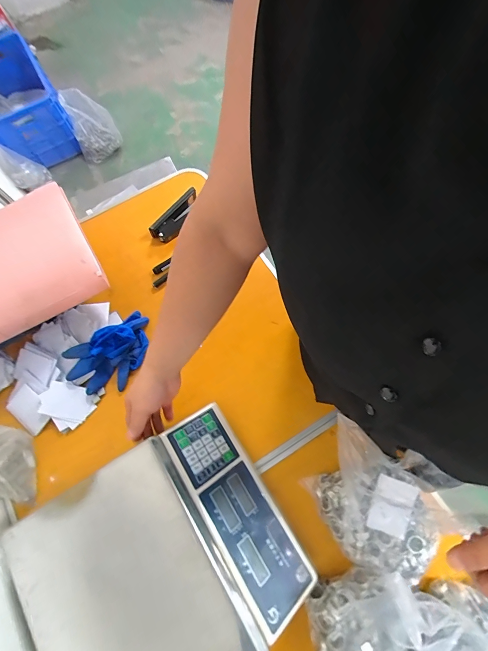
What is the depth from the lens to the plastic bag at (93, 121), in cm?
142.4
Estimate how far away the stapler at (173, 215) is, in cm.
62.3
